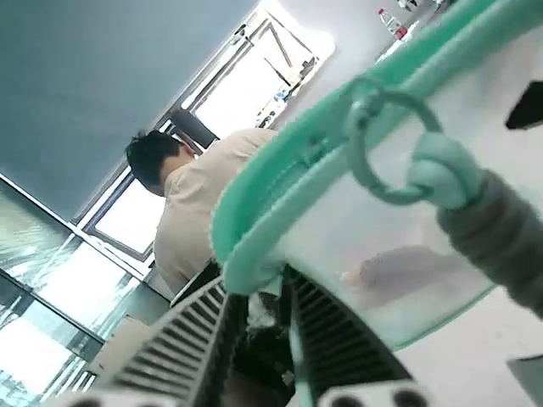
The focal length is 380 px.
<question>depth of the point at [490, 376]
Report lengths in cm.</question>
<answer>31.3 cm.</answer>
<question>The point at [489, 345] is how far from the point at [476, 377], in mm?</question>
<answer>30 mm.</answer>
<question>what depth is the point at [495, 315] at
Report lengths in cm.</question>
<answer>34.5 cm.</answer>
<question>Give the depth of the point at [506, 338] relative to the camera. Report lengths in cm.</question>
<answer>32.2 cm.</answer>
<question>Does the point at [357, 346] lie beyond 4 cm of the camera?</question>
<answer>Yep.</answer>
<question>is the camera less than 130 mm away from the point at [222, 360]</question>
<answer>Yep.</answer>
